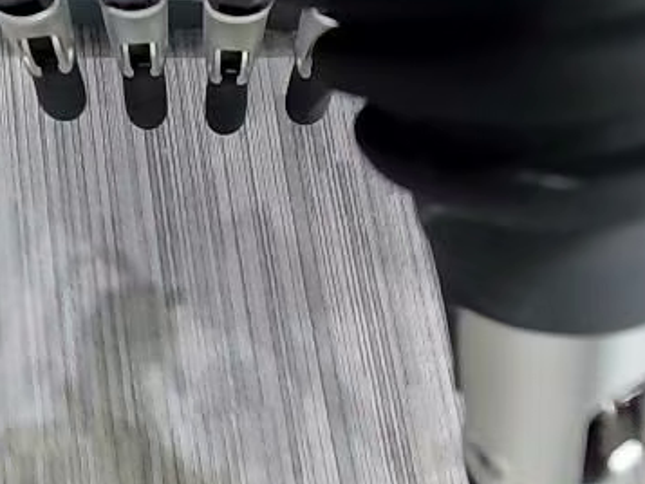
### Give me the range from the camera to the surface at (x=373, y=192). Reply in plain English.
Measured from the camera, the surface at (x=373, y=192) is 75.6 cm away.

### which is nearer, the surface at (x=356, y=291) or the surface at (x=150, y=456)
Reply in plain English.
Measured from the camera, the closer of the surface at (x=356, y=291) and the surface at (x=150, y=456) is the surface at (x=150, y=456).

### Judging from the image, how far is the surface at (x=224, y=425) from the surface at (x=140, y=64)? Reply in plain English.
Straight-line distance, the surface at (x=224, y=425) to the surface at (x=140, y=64): 52.3 cm.

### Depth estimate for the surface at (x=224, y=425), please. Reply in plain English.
The distance from the camera to the surface at (x=224, y=425) is 61.9 cm.

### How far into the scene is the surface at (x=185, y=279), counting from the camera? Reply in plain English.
From the viewpoint of this photo, the surface at (x=185, y=279) is 63.2 cm away.

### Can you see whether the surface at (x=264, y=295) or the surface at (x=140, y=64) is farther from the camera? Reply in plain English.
Of the surface at (x=264, y=295) and the surface at (x=140, y=64), the one with the larger depth is the surface at (x=264, y=295).

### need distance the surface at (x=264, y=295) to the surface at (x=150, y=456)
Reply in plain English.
distance from the surface at (x=264, y=295) to the surface at (x=150, y=456) is roughly 21.6 cm

